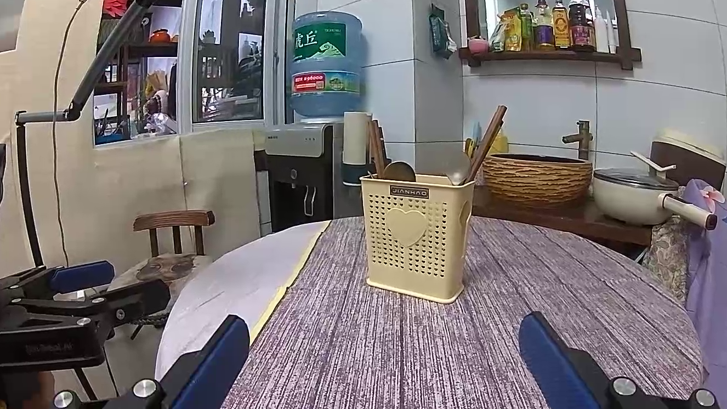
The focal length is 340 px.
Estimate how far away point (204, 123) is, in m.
1.059
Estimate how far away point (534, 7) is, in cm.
107.0
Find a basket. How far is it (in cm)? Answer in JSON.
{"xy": [414, 222], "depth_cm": 41.9}
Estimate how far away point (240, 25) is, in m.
1.103
